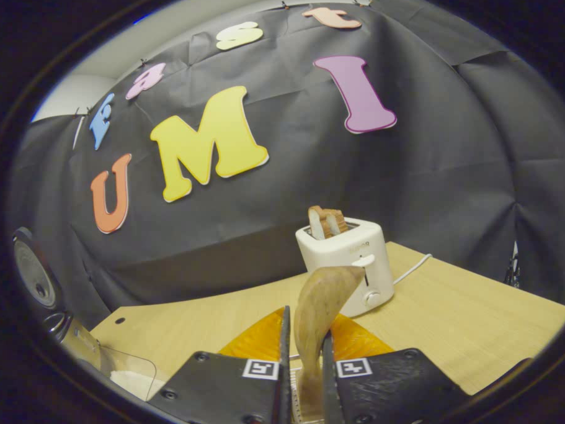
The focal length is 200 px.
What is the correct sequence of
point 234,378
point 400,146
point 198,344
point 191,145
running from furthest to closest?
point 191,145
point 400,146
point 198,344
point 234,378

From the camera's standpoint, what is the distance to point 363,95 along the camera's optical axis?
428 millimetres

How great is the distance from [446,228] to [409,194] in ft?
0.587

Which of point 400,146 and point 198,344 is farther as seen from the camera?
point 400,146

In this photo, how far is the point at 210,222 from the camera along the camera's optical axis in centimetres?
53.7

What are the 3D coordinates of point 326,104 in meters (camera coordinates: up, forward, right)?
(0.315, 0.447, 0.104)

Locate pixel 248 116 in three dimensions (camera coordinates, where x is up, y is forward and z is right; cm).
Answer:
(29.3, 48.8, -9.4)

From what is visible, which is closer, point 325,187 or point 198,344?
point 198,344

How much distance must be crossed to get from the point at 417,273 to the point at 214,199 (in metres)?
0.533

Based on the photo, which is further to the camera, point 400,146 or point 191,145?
point 191,145

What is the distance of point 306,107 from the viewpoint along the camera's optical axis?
458 millimetres

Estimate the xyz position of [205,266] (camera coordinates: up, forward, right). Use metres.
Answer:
(-0.176, 0.555, -0.232)

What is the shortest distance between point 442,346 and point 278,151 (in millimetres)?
542

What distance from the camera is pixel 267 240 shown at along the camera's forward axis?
0.523m

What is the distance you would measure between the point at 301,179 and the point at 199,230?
32.0cm

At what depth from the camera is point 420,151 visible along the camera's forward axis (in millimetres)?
436

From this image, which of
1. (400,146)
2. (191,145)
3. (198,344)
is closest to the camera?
(198,344)

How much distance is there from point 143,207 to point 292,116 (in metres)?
0.556

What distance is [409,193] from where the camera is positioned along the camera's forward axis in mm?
465

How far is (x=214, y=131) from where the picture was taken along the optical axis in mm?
508

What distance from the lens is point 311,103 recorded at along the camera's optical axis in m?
0.454

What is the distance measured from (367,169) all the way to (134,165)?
746 millimetres

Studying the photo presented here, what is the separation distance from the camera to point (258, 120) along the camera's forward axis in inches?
19.09
